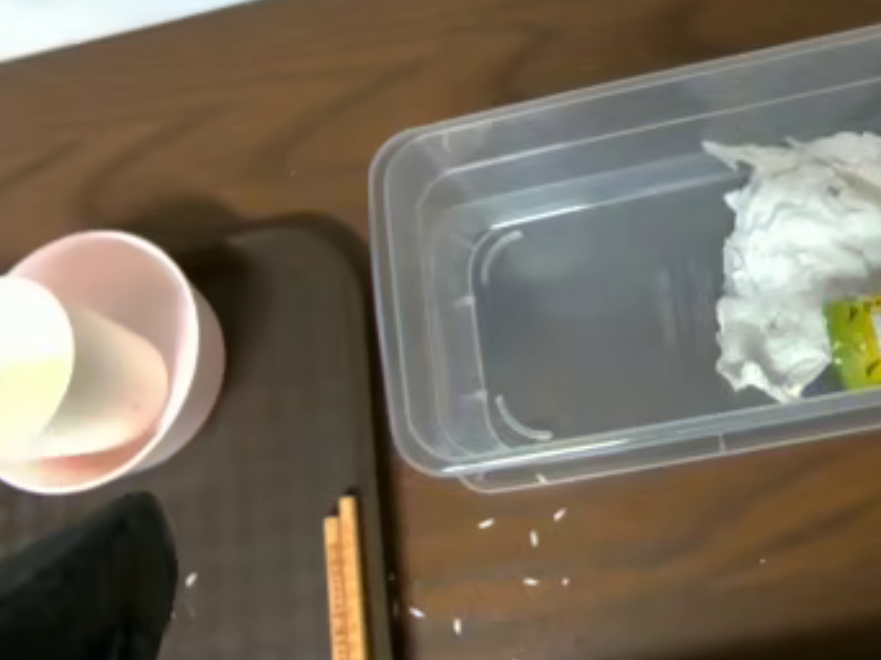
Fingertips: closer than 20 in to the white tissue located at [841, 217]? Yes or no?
yes
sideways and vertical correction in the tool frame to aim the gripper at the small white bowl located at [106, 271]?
left: 8.8 in; down: 4.0 in
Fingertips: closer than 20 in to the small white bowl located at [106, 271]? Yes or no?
yes
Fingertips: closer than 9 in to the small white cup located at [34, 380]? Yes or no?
no
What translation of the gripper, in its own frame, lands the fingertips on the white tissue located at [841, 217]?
right: 4.6 in; down: 2.5 in; forward: 10.5 in
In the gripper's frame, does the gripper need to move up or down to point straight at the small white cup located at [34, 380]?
down
